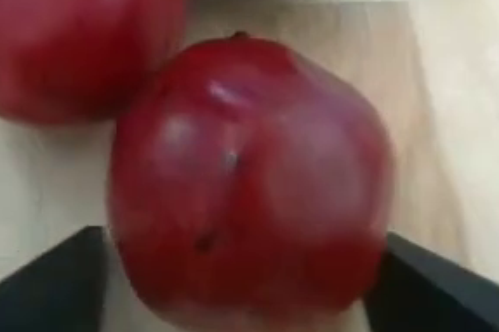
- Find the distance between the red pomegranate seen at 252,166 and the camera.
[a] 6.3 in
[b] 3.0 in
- b
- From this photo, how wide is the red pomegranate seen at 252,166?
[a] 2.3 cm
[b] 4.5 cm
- b
